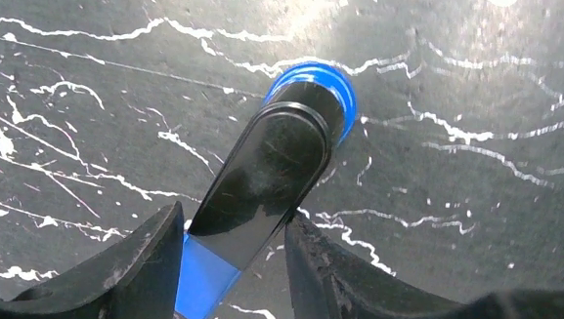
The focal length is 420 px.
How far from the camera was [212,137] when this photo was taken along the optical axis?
0.192m

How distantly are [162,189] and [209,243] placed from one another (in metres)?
0.065

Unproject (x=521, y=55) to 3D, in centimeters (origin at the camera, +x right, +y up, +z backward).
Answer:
(8.9, 3.9, -16.7)

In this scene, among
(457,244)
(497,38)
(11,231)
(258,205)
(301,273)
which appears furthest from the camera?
(11,231)

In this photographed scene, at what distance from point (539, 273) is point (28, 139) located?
0.246 metres

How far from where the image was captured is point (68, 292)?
0.237 ft

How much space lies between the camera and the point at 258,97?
7.25 inches

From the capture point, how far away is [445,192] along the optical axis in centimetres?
18.4

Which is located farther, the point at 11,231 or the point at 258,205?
the point at 11,231

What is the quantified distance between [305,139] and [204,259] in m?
0.062

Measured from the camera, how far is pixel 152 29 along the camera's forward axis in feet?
0.598

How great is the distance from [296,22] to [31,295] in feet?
0.459

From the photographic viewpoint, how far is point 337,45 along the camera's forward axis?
17.4cm

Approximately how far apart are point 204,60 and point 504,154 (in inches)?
5.07

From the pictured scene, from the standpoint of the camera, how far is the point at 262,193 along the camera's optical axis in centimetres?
13.5

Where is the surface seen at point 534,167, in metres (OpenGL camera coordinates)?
(0.099, -0.003, -0.177)

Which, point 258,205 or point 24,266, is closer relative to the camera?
point 258,205

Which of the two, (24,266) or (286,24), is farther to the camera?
(24,266)

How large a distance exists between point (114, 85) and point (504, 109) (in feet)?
0.544

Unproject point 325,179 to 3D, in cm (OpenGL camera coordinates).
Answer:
(1.8, -0.9, -19.0)

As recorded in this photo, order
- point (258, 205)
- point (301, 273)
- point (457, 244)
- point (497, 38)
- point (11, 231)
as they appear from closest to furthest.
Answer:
point (301, 273) → point (258, 205) → point (497, 38) → point (457, 244) → point (11, 231)

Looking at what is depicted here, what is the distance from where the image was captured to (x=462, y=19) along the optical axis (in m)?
0.166

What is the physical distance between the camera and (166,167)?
0.199 meters
